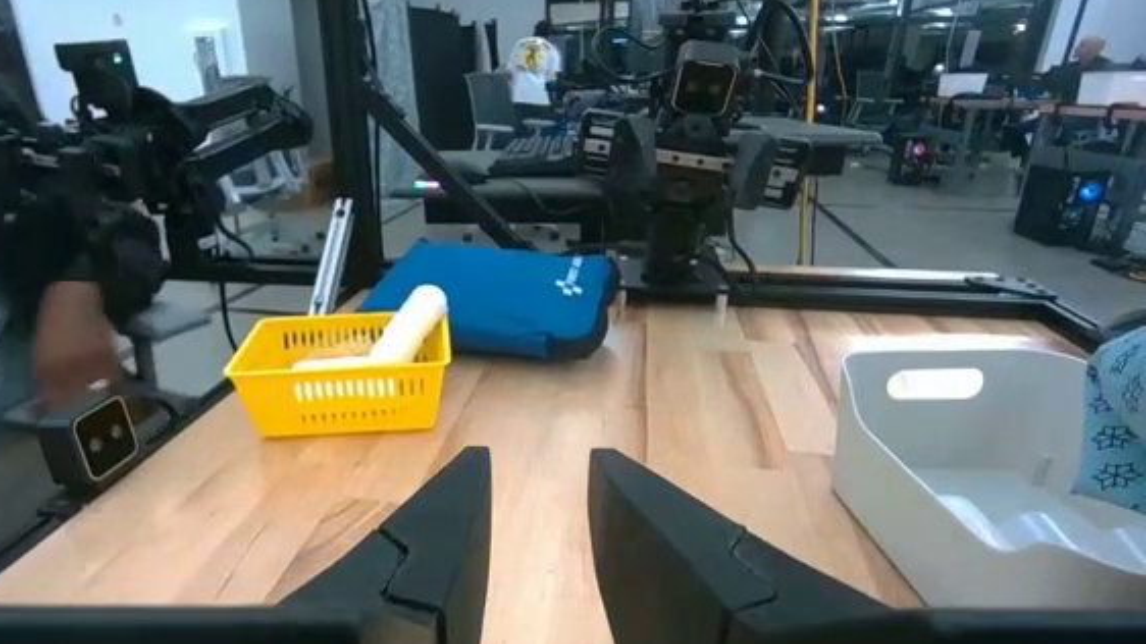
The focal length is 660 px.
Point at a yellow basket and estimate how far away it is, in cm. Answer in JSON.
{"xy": [368, 398], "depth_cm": 46.1}
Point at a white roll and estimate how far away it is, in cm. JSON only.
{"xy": [423, 310], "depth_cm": 51.1}
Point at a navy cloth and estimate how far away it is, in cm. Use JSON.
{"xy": [531, 296], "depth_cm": 58.0}
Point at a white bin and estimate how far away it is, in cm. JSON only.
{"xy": [957, 418], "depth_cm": 42.0}
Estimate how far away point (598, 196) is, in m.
1.06
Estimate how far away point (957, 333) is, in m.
0.63
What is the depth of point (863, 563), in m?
0.34
